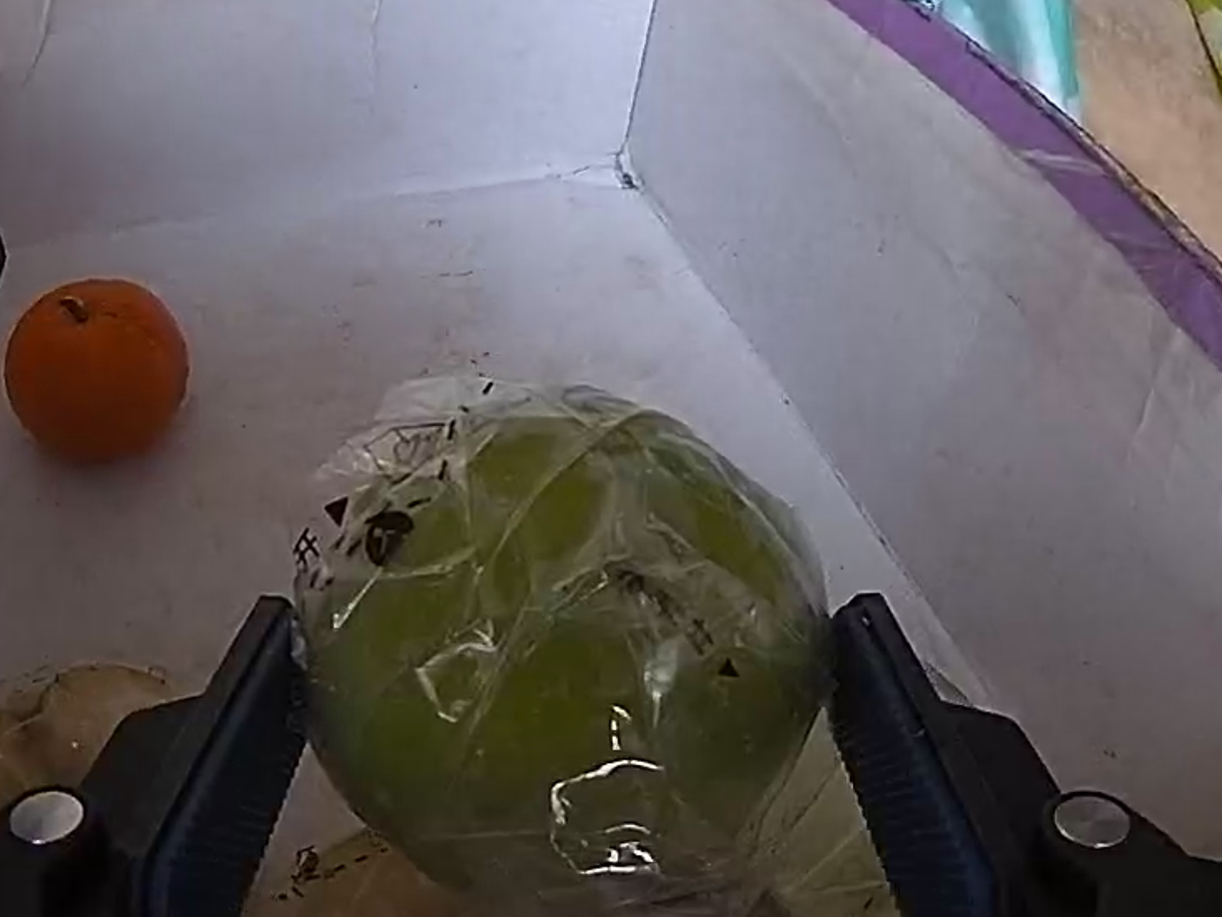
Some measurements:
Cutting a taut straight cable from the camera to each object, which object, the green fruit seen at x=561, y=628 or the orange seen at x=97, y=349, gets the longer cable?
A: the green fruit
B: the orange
B
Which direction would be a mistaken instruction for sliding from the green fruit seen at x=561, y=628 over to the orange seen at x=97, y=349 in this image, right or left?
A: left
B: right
B
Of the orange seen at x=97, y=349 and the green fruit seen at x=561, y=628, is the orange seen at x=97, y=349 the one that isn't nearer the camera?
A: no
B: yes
B
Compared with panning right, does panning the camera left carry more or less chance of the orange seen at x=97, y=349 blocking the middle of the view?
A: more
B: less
A
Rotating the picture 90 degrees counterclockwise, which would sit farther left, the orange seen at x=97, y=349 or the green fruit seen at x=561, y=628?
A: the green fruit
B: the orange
B
